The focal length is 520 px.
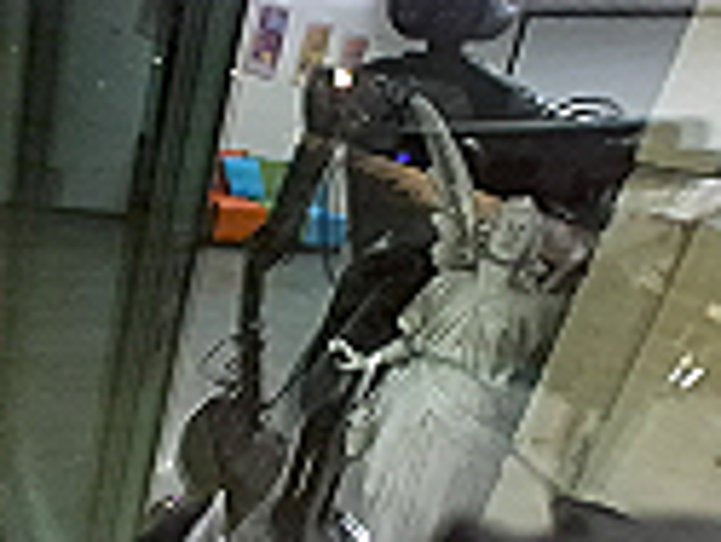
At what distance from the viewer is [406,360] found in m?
1.092

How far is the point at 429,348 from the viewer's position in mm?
1056

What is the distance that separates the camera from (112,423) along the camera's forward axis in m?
0.993

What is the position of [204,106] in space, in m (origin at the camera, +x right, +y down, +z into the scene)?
(-0.213, -0.225, 0.697)

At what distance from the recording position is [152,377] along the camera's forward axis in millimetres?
895

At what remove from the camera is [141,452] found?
3.304 feet

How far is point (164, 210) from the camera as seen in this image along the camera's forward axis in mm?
754

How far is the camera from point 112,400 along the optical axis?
0.972 m

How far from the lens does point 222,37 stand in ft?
2.175

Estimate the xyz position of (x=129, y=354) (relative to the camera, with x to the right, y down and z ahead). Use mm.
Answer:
(-410, 149, 897)

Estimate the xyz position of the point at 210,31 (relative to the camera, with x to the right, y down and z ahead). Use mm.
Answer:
(-196, -313, 665)

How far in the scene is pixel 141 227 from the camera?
2.575ft
